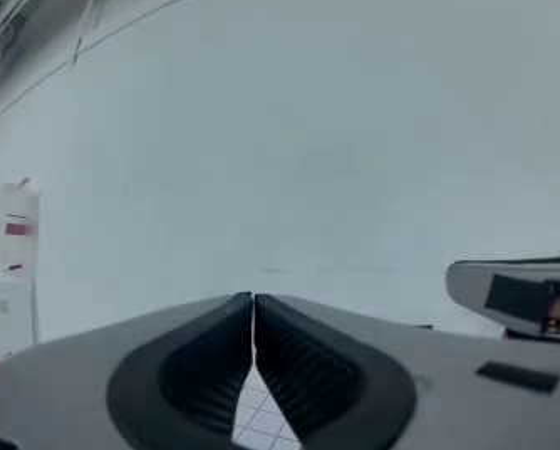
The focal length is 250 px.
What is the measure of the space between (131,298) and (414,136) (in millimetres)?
982

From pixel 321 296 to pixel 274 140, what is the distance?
0.418m

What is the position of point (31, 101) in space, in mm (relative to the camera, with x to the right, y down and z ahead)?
(-1907, -847, 1241)

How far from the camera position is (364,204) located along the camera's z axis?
590 mm

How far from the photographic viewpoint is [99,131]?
90.2 centimetres

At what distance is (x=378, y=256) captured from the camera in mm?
579

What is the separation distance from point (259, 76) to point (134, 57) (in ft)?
2.247

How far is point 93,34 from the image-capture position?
1.010m

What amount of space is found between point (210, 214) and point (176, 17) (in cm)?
89.0

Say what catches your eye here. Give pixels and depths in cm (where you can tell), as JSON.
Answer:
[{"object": "white grid-lined tabletop", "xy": [262, 432]}, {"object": "plain white wall", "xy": [354, 93], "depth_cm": 59.5}]

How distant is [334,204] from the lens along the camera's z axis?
2.004ft

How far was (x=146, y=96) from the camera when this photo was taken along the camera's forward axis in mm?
818

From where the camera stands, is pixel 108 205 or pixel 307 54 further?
pixel 108 205

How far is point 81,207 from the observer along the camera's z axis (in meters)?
0.914

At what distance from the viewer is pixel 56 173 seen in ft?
3.315

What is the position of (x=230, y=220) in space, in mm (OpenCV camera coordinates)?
(-135, -9, 691)

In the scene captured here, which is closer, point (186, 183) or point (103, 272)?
point (186, 183)
